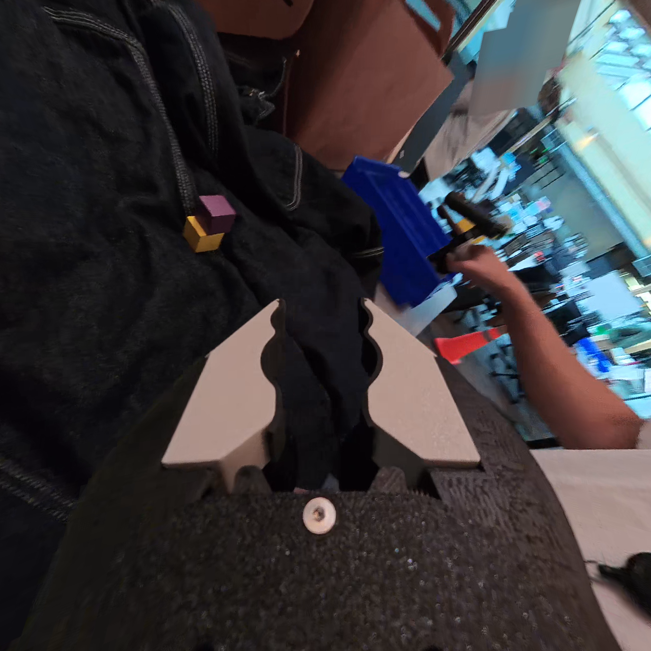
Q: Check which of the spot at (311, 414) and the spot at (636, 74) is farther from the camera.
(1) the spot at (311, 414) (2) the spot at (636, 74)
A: 2
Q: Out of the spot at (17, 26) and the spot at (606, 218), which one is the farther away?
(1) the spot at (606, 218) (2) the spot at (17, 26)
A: 1
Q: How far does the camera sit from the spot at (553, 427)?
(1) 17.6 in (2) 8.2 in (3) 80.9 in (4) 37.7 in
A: 1
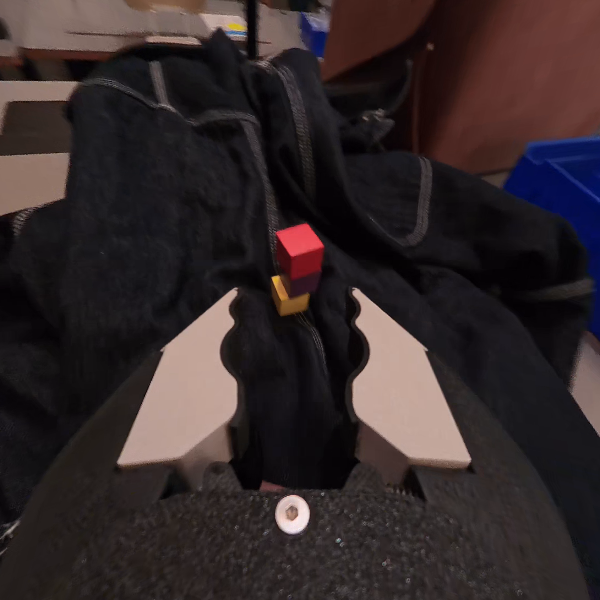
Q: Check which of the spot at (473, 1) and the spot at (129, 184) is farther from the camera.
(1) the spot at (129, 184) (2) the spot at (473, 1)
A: 2
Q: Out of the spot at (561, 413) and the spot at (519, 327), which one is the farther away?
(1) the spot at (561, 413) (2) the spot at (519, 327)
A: 2
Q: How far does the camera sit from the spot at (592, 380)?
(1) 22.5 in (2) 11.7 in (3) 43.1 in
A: 2
